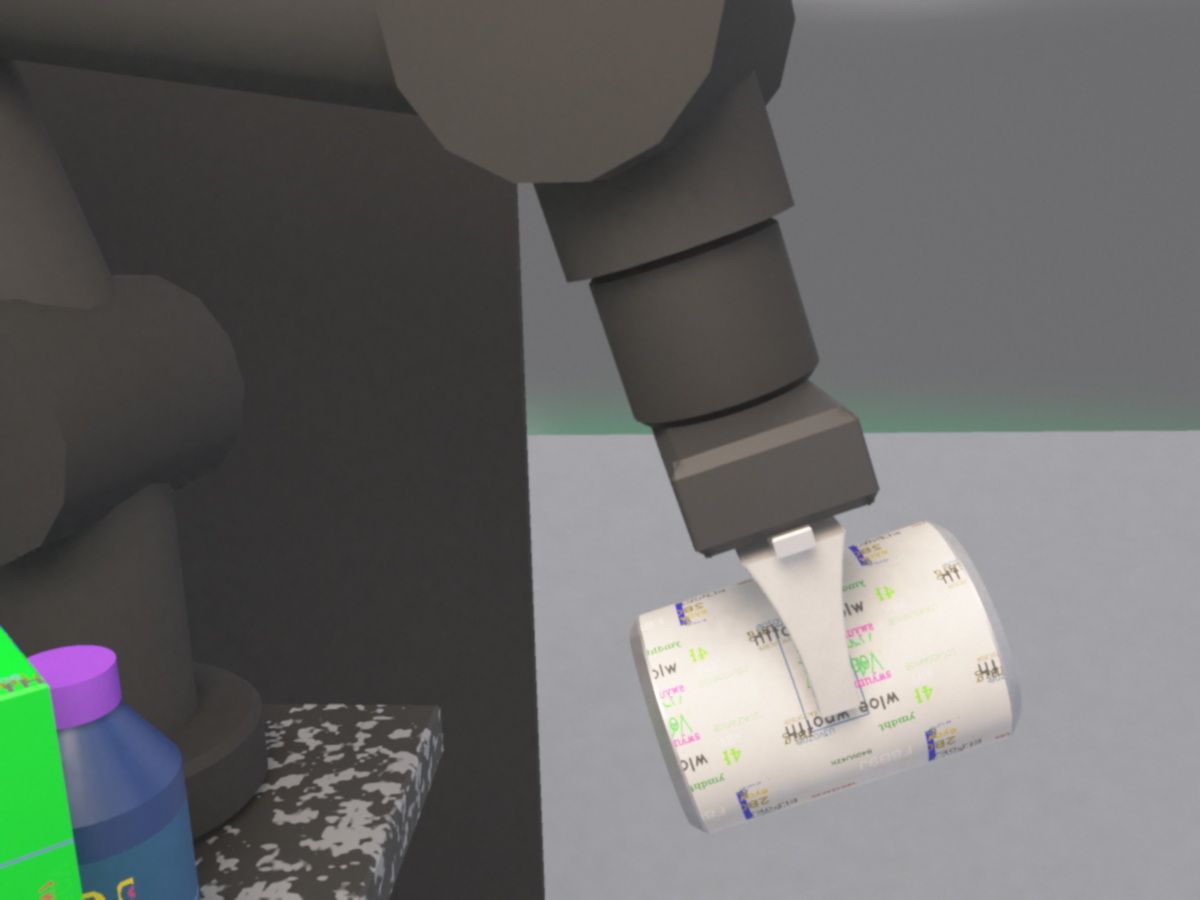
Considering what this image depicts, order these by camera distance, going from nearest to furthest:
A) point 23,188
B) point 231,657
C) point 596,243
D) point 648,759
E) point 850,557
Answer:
point 596,243
point 850,557
point 23,188
point 231,657
point 648,759

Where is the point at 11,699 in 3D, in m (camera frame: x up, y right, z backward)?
(-0.053, -0.125, -0.244)

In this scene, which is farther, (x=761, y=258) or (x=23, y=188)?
(x=23, y=188)

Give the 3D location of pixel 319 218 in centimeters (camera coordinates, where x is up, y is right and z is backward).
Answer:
(16.1, -19.5, -80.1)

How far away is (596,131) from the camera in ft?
0.967

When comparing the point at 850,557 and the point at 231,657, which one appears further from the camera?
the point at 231,657

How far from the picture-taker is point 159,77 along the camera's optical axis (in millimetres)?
384

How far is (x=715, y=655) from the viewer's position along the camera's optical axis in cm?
35.5

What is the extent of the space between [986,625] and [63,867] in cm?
25.5

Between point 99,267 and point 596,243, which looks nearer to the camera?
point 596,243

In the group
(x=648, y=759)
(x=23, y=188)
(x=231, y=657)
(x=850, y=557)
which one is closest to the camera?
(x=850, y=557)

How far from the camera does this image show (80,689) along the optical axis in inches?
13.14

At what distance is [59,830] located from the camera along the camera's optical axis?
0.256 m

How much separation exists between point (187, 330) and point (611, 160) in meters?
0.240

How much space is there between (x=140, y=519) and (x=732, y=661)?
24.2 cm

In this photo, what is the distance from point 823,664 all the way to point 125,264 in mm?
660

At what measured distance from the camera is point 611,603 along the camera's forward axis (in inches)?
123.59

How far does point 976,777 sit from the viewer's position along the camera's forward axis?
2251 millimetres

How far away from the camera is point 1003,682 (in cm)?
34.5

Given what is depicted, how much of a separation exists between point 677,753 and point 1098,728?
7.775ft

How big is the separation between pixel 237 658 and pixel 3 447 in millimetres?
523

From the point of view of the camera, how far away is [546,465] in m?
4.499

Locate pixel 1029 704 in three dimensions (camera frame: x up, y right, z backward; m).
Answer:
(-0.561, 0.946, -2.534)
